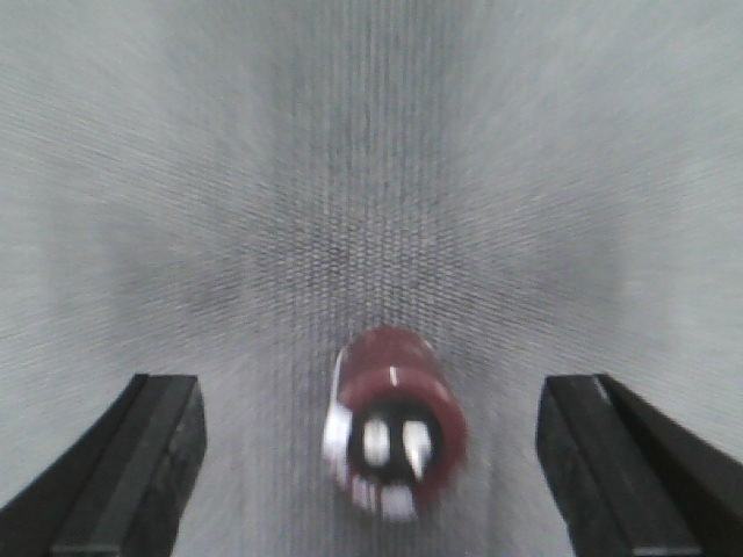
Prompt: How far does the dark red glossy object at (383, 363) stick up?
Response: 1.8 inches

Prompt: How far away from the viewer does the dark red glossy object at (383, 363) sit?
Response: 5.1 inches

